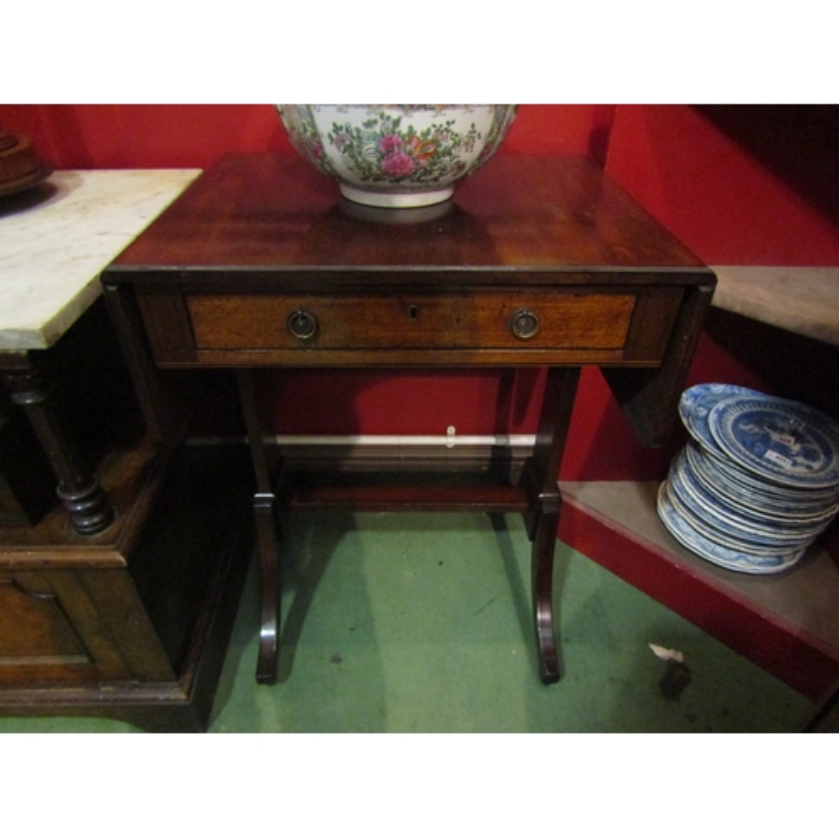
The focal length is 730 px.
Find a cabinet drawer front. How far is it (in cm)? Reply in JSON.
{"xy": [411, 321], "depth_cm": 81.9}
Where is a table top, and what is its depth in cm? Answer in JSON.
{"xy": [435, 239], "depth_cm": 83.5}
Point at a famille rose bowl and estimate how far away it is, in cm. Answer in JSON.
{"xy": [396, 146], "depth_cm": 79.7}
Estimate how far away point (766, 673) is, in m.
1.235
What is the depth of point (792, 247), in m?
1.130
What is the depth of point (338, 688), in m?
1.196
